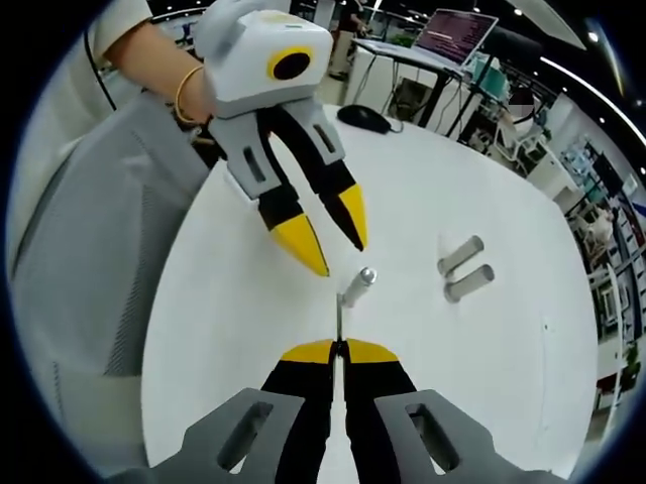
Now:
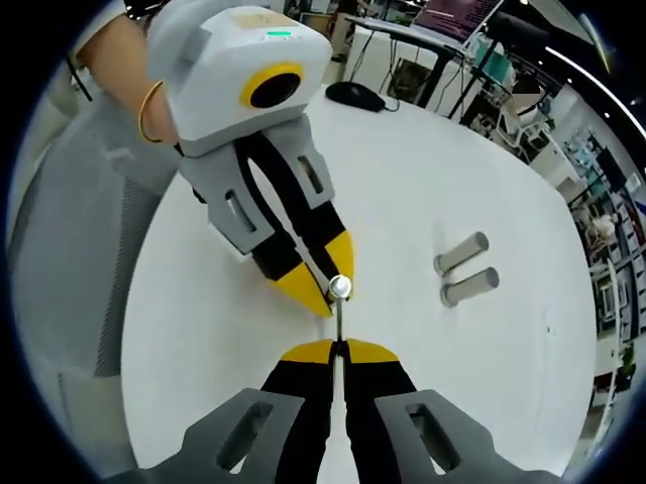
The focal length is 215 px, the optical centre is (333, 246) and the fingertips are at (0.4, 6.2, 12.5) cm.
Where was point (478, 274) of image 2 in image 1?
[476, 271]
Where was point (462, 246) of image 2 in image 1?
[461, 249]
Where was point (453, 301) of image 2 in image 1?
[455, 298]
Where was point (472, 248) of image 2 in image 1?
[470, 250]
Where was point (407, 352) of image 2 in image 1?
[410, 351]
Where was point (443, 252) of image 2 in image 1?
[445, 256]
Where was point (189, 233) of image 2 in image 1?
[218, 229]
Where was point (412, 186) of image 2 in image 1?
[416, 199]
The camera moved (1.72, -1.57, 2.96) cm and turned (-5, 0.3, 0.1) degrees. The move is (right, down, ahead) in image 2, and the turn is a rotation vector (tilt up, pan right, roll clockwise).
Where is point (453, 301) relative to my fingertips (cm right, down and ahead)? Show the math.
Same point in image 1: (455, 298)
Lens distortion: large, but it mostly cancels out here
Without the rotation = (455, 298) rotated by (5, -0.3, -0.1) degrees = (452, 278)
Shift in y = 278 - 301 = -23 px
Pixels from centre = 278 - 246 = 32 px
Depth = (focal length · move down - pixels from centre · move ahead) / shift = (215 · (-1.57) - 32 · 2.96) / (-23) = (-337.55 - 94.72) / (-23) = -432.27 / (-23) = 18.8 cm
Right of the camera ≈ 12.2 cm
Down from the camera ≈ 5.7 cm
From the fingertips = (right, down, depth) - fingertips = (12.2, 5.7, 18.8) - (0.4, 6.2, 12.5) = (11.8, -0.5, 6.3) cm
Is that point where the fingertips would close? no
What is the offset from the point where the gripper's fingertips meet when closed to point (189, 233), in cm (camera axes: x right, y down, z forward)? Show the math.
Same point in image 1: (218, 229)
Lens distortion: too large to triangulate
Depth ≈ 17.6 cm
Right of the camera ≈ -14.2 cm
Down from the camera ≈ -1.3 cm
From the fingertips = (right, down, depth) - fingertips = (-14.2, -1.3, 17.6) - (0.4, 6.2, 12.5) = (-14.6, -7.5, 5.1) cm
Is that point where the fingertips would close? no
